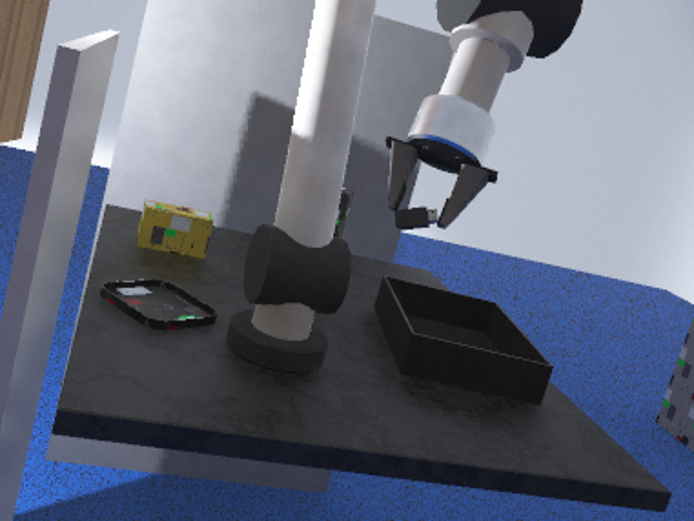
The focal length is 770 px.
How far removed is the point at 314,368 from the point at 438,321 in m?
0.44

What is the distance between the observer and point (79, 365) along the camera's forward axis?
880 millimetres

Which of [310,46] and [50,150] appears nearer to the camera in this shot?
[50,150]

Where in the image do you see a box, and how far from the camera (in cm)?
(173, 230), 138.0 cm

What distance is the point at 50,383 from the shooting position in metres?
2.40

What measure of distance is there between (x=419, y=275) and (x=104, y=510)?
0.94 meters

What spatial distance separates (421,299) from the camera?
1413 mm

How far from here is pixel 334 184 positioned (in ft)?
3.35

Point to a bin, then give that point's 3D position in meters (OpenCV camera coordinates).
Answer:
(463, 328), at (0.212, 0.122, 1.430)

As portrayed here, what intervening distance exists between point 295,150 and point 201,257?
459 mm

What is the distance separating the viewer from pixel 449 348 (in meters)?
1.13

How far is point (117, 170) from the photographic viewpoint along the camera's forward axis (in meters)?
1.84

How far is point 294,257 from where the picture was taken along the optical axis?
1.00 m

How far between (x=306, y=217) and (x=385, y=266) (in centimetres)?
74.6

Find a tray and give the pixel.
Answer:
(159, 305)

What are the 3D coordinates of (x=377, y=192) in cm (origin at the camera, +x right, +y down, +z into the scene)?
(8.1, -17.9, 201.6)

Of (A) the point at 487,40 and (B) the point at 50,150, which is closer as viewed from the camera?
(B) the point at 50,150

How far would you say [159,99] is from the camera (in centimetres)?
181.3

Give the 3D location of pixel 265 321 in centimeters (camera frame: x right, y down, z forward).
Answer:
(-10.9, 8.0, 103.4)
